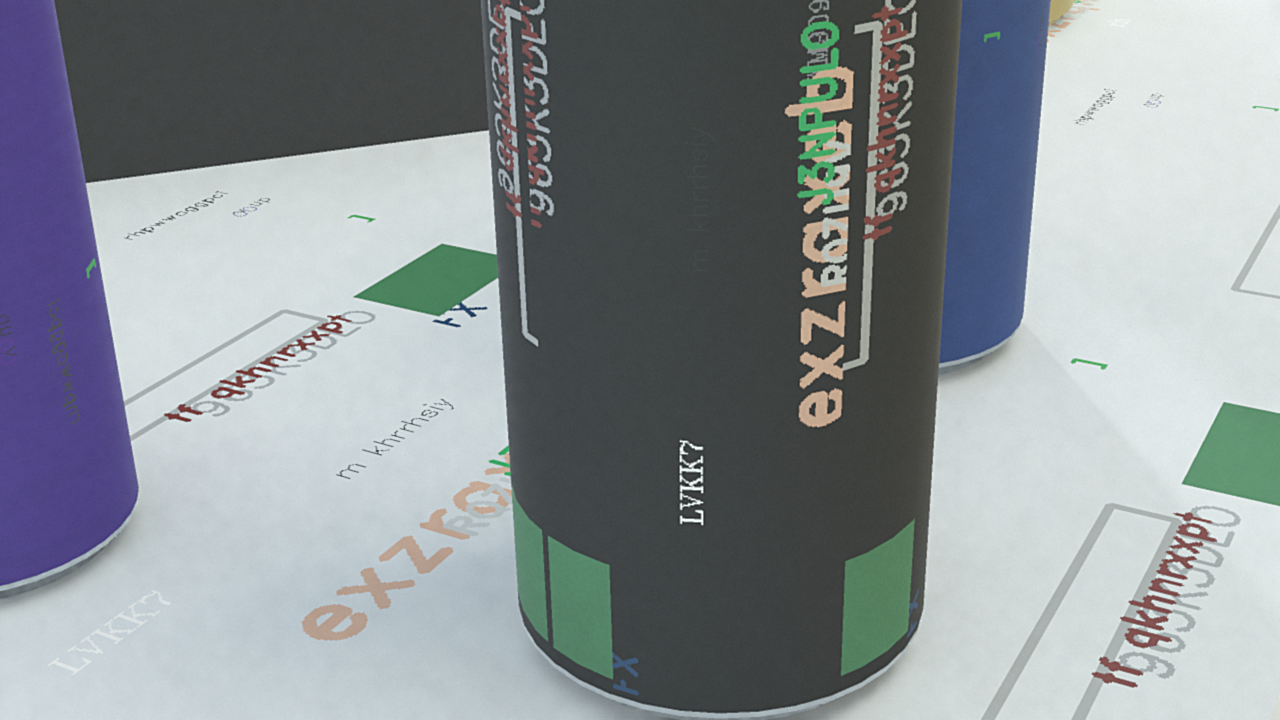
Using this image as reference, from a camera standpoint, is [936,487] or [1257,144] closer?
[936,487]

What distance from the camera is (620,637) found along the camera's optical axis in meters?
0.250

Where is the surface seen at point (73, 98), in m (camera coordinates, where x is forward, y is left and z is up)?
(0.464, 0.154, 0.071)

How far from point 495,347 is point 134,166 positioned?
0.158 m

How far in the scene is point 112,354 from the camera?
0.297 metres

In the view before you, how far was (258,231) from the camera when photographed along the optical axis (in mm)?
439

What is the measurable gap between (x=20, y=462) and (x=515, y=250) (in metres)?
0.099

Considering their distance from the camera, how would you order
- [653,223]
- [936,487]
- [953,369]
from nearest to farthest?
[653,223] → [936,487] → [953,369]

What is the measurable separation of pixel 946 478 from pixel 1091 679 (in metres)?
0.063

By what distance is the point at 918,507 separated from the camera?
256mm

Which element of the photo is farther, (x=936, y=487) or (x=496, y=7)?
(x=936, y=487)

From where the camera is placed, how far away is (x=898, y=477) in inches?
9.69

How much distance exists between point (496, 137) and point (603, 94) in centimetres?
2.6

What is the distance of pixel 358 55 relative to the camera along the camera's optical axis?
1.592ft

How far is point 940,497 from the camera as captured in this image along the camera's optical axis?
0.314 metres

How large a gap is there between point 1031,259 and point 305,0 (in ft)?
0.692

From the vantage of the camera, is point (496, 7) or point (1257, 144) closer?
point (496, 7)

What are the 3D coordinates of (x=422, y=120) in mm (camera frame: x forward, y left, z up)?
(500, 64, 70)

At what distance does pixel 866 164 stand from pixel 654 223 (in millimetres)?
28

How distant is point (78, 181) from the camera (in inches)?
11.06

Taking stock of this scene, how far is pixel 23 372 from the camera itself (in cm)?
27.4

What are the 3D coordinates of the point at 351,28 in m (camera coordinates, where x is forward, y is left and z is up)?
(0.481, 0.081, 0.093)

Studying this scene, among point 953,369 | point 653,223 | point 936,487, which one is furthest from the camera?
point 953,369
